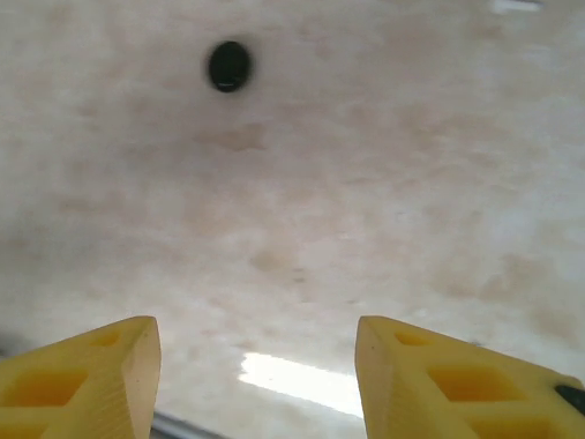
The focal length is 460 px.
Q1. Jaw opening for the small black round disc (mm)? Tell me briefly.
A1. Approximately 43 mm.

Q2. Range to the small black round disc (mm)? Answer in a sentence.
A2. I'd say 424 mm.

